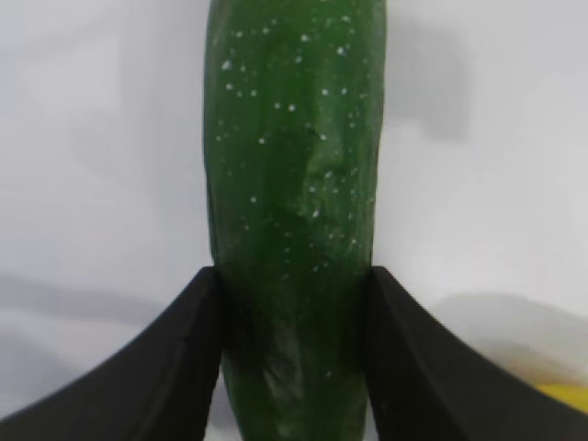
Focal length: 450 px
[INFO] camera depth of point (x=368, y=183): 0.107 m
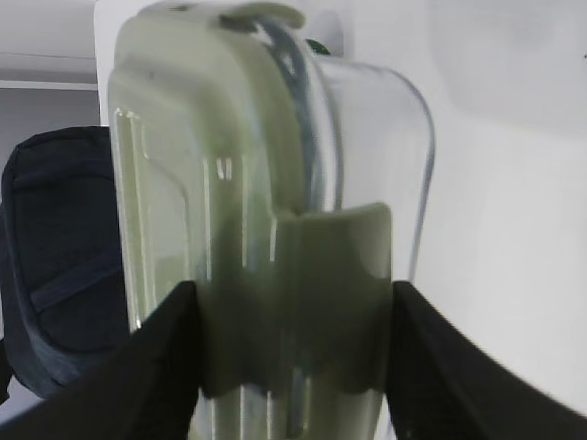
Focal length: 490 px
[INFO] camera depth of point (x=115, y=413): 0.069 m
